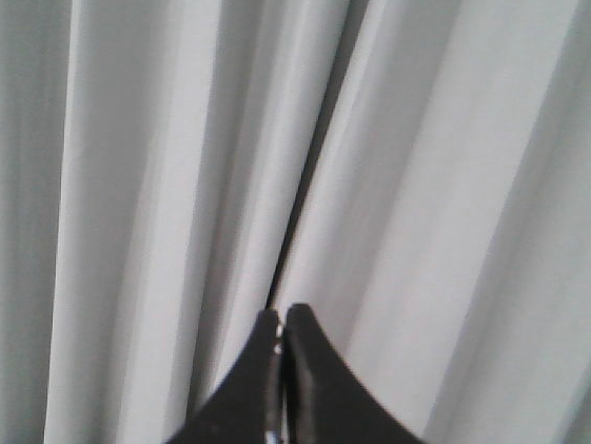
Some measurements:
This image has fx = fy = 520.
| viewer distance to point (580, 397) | 65.1 cm |
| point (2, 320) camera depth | 65.1 cm |
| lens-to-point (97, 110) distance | 54.1 cm |
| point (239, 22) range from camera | 51.7 cm |
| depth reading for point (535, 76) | 52.0 cm |
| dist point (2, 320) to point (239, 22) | 46.9 cm |
